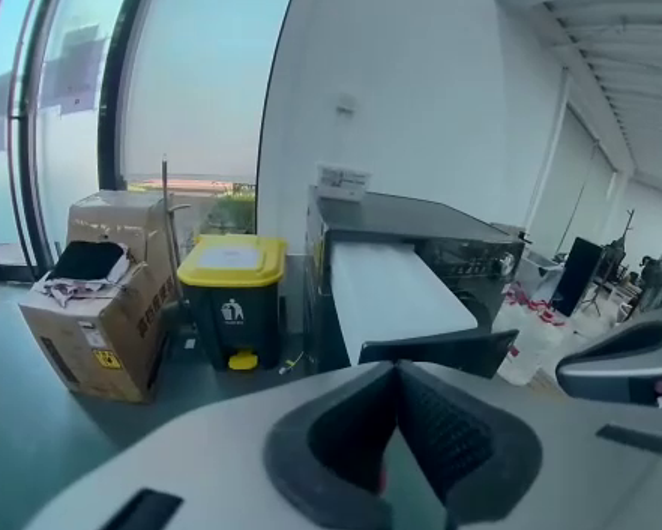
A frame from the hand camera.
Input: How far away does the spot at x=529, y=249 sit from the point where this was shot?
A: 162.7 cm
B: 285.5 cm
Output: A
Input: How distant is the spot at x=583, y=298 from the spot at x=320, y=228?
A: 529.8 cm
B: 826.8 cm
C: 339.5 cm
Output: C
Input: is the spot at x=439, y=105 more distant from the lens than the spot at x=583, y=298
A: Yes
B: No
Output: B
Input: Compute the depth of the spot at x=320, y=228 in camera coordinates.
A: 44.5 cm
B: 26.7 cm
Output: A
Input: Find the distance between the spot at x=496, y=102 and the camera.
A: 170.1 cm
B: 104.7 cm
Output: B
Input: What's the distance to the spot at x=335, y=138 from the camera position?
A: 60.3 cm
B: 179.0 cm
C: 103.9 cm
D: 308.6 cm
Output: C
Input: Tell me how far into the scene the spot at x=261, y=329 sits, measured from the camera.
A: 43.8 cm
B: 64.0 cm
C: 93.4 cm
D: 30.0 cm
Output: C
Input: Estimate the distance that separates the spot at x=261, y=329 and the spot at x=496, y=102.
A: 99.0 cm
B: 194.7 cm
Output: B
